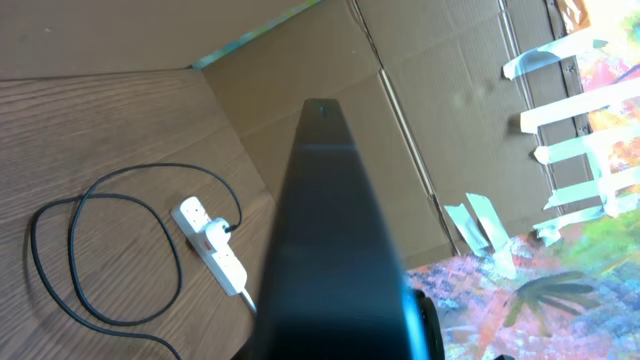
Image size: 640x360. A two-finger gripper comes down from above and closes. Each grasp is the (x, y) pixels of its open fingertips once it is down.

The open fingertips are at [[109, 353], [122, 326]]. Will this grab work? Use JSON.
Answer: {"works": false, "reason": "slips"}

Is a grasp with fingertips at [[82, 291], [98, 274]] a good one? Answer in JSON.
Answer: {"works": false, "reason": "misses"}

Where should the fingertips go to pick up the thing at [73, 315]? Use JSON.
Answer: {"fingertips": [[69, 340], [89, 313]]}

